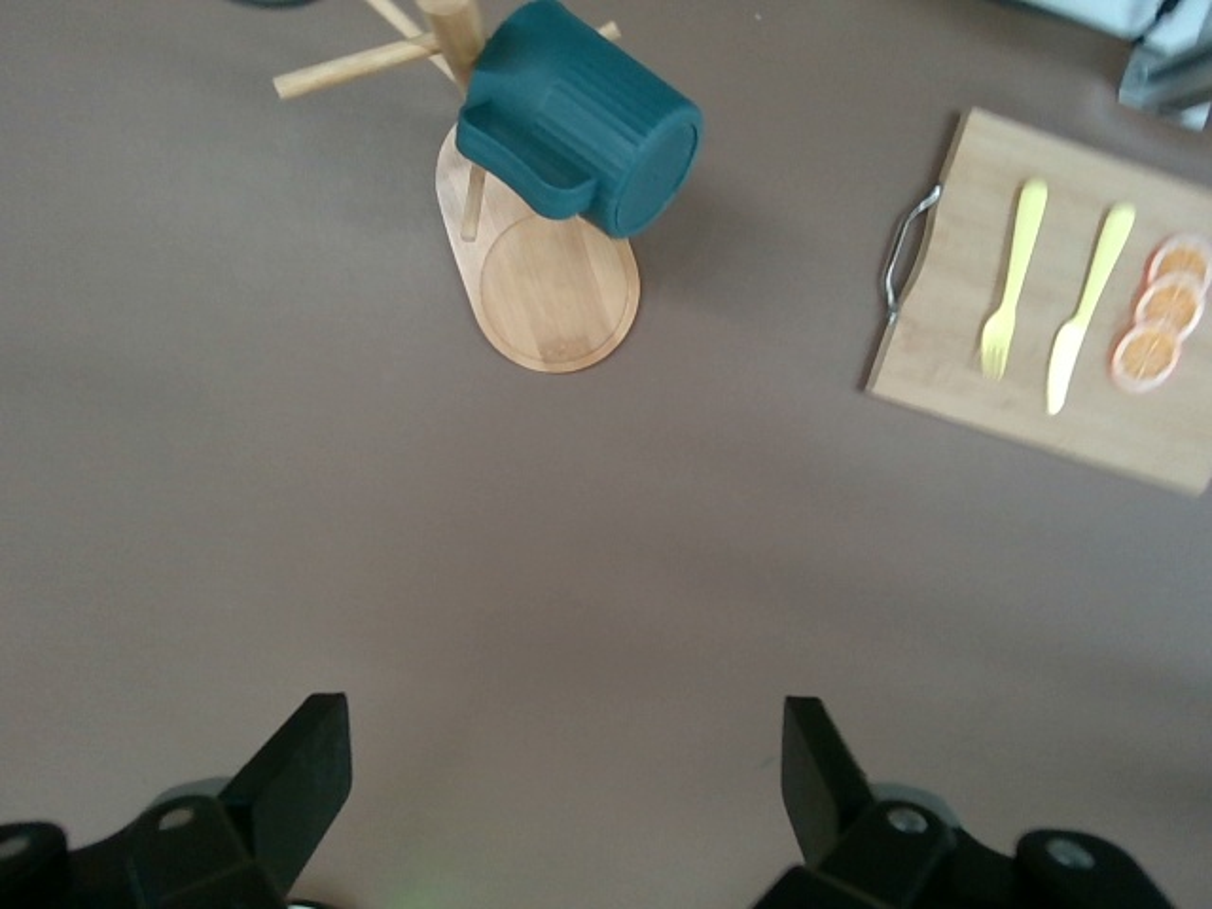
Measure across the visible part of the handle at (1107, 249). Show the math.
Physical size ~ 10.1 cm
Edge pixels: (1078, 323), (1126, 203)
Apparent size = sqrt((1126 - 1078)**2 + (323 - 203)**2) = 129 px
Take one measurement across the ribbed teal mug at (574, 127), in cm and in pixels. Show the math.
Physical size ~ 11.7 cm
Edge pixels: (480, 57), (670, 198)
Apparent size = sqrt((670 - 480)**2 + (198 - 57)**2) = 237 px
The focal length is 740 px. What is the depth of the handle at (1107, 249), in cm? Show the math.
Depth = focal length * physical size / apparent size = 740 * 10.1 / 129 = 57.9 cm
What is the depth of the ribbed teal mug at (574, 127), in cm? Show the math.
Depth = focal length * physical size / apparent size = 740 * 11.7 / 237 = 36.5 cm
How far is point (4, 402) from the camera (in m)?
0.596
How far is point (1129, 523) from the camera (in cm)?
67.8
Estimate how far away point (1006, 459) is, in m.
0.658
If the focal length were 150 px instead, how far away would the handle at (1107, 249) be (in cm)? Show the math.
Depth = focal length * physical size / apparent size = 150 * 10.1 / 129 = 11.7 cm
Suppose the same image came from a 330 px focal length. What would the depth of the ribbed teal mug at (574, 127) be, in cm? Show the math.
Depth = focal length * physical size / apparent size = 330 * 11.7 / 237 = 16.3 cm
